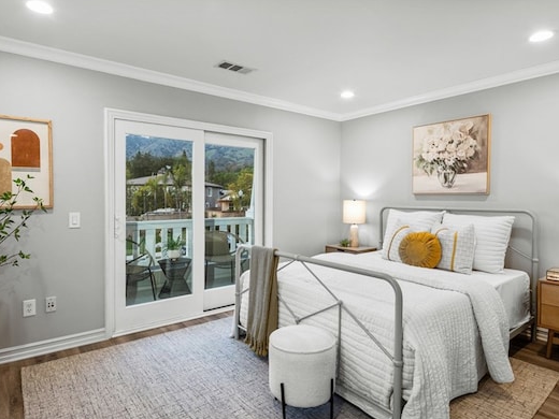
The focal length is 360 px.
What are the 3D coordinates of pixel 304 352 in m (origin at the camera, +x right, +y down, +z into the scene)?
(0.14, 0.80, 1.97)

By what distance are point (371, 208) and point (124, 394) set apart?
358cm

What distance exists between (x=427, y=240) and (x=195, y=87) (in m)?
2.76

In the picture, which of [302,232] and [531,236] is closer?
[531,236]

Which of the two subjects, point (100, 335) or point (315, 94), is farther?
point (315, 94)

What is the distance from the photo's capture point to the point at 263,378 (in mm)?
2522

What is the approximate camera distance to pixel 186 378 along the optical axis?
99.4 inches

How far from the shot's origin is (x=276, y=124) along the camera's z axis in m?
4.49

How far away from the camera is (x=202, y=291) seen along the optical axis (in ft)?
12.7

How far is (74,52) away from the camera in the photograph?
2.94 m

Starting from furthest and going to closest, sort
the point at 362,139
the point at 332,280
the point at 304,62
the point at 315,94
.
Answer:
the point at 362,139, the point at 315,94, the point at 304,62, the point at 332,280

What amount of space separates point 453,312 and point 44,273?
10.2 ft

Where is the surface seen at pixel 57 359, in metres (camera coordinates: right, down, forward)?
(-1.79, 1.21, 2.82)

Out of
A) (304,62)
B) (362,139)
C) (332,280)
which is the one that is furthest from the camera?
(362,139)

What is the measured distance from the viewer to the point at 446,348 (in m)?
2.10

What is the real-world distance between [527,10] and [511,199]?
1.81 meters

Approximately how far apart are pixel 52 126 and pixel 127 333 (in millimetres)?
1973

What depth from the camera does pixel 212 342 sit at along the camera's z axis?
3145mm

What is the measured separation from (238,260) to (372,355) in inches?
58.9

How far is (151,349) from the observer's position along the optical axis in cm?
300

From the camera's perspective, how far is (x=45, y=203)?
2.90 metres

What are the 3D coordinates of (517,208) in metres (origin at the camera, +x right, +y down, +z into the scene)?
(2.30, 0.00, 3.49)

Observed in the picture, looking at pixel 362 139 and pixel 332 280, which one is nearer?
pixel 332 280
